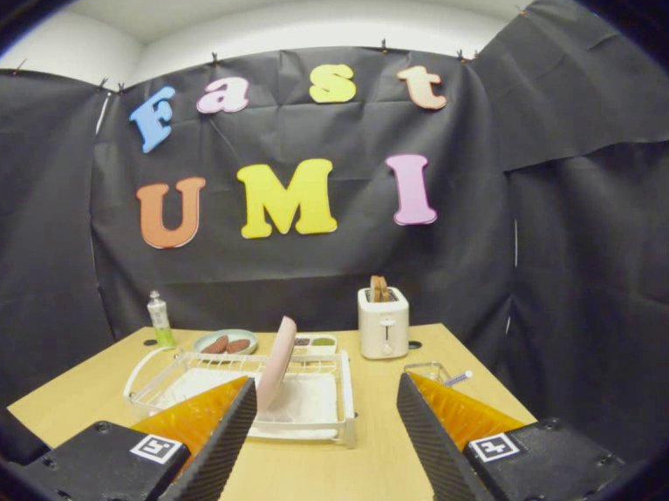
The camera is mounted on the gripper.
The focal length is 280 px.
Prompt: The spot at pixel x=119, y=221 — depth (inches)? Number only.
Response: 36.1

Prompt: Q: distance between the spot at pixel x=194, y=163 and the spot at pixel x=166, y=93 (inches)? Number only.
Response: 19.3

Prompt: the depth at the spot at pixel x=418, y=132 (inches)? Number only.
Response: 38.0

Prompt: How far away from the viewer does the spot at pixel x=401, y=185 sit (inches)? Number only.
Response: 38.2

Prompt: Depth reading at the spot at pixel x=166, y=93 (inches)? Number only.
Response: 34.9

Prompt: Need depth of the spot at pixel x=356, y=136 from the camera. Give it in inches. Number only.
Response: 37.7

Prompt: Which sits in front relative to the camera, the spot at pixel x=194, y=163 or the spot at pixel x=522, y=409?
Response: spot at pixel x=522, y=409

